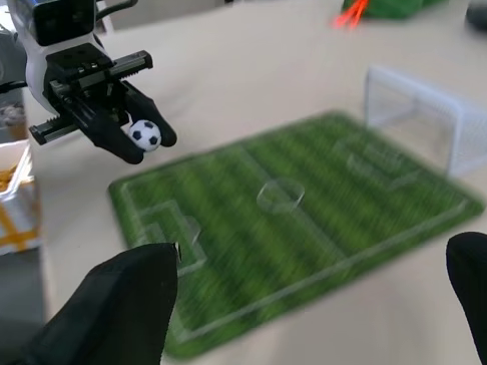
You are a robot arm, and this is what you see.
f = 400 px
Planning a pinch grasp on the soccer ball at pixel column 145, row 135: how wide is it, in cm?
~2.2 cm
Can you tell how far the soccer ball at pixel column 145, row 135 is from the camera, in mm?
~274 mm
